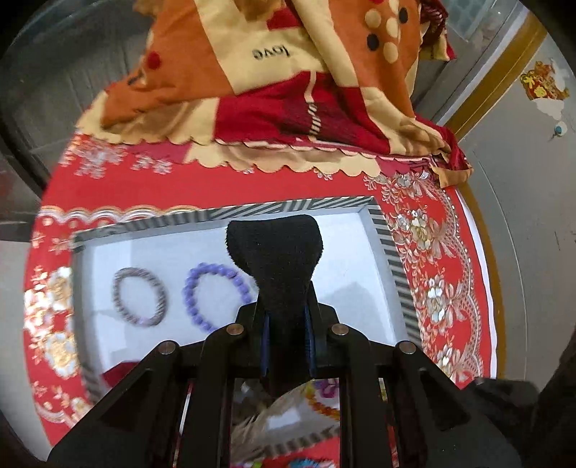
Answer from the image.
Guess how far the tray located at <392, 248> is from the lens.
Roughly 22 centimeters.
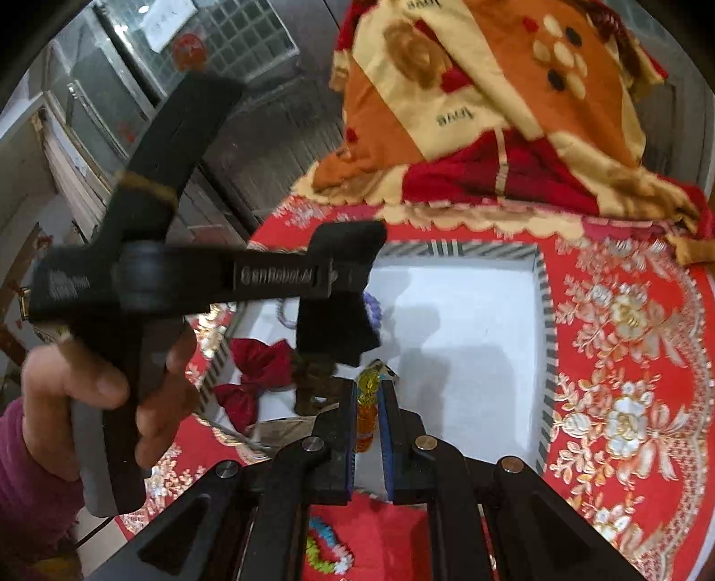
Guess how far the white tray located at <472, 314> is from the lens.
Roughly 24 centimeters.
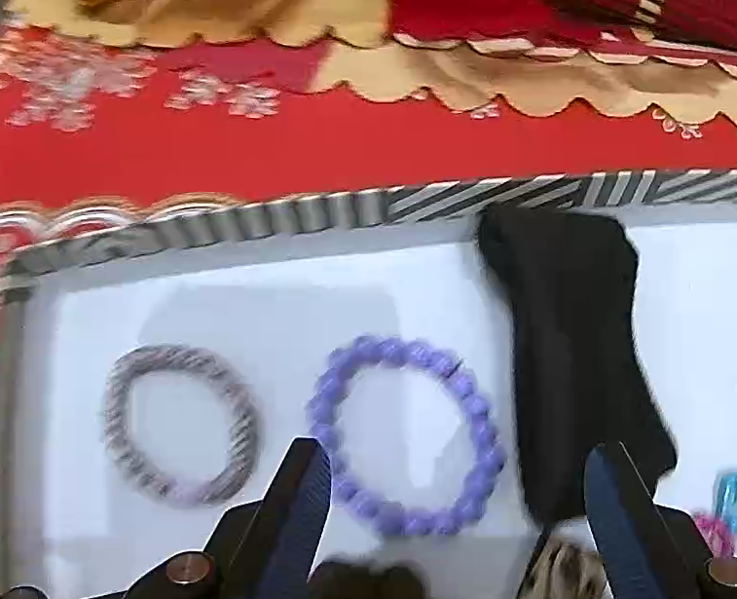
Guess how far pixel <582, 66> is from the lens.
Roughly 27 centimeters.
